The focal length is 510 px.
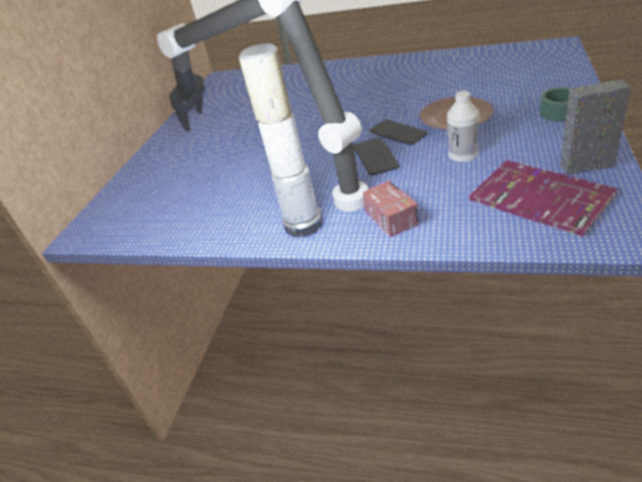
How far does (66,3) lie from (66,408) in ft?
4.546

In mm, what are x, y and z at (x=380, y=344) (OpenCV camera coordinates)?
(213, 371, 1849)

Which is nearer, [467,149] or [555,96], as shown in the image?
[467,149]

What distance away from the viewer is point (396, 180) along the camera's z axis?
3.850ft

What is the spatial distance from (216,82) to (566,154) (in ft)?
4.207

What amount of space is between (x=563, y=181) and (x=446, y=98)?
485mm

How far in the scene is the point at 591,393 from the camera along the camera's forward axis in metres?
1.572

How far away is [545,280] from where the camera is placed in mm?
1945

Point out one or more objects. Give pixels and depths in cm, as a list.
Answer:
- can [266,82]: 85.6 cm
- box [594,127]: 100.8 cm
- phone [399,132]: 132.9 cm
- book [544,196]: 101.8 cm

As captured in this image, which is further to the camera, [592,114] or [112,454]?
[112,454]

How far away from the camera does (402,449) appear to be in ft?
5.057

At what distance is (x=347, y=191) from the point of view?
1.097 metres

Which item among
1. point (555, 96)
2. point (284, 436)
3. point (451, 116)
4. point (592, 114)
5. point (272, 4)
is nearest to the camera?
point (272, 4)

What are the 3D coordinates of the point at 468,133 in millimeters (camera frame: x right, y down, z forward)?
(331, -241, 1140)

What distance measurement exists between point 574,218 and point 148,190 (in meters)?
1.009

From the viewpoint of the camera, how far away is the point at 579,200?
99.1 cm

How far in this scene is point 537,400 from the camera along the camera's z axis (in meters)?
1.584

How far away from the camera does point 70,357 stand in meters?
2.071
